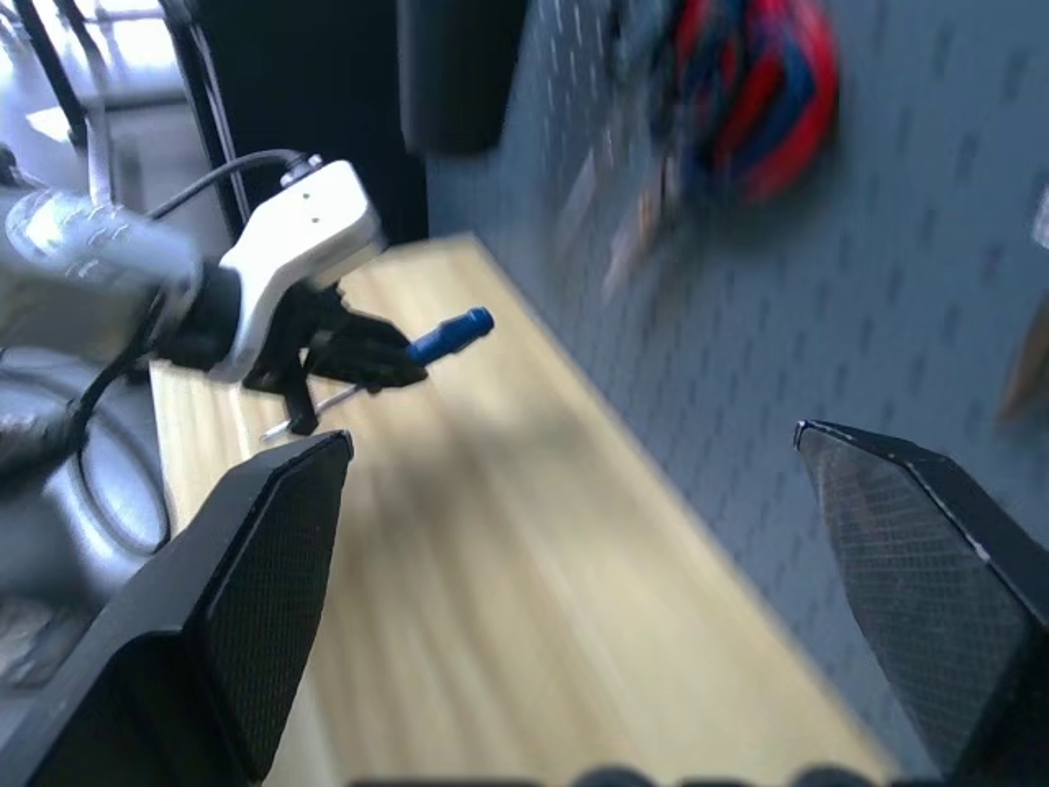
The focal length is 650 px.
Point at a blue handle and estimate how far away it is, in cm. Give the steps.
Location: (456, 332)
Edges: (412, 356), (491, 316)
Span in the image = √((491 − 412)² + (356 − 316)²) = 89 px
True span ≈ 5.2 cm
Distance = focal length × true span ÷ span in the image = 650 × 5.2 ÷ 89 = 38.0 cm
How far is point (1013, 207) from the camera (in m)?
0.19
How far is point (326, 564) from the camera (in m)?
0.09
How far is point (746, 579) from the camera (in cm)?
36.3
